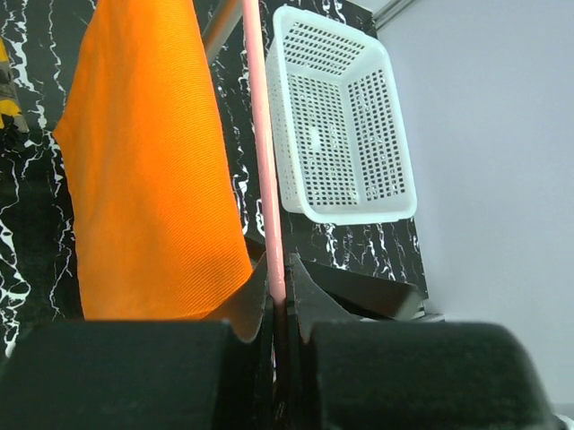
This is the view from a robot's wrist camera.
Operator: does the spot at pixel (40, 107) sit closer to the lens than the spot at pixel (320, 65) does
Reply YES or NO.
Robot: YES
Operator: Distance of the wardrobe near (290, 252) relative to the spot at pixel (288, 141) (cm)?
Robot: not found
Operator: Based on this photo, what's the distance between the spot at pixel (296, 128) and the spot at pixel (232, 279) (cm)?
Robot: 50.8cm
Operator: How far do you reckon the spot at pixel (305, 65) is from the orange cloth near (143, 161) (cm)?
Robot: 55.0cm
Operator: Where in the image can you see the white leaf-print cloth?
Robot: no white leaf-print cloth visible
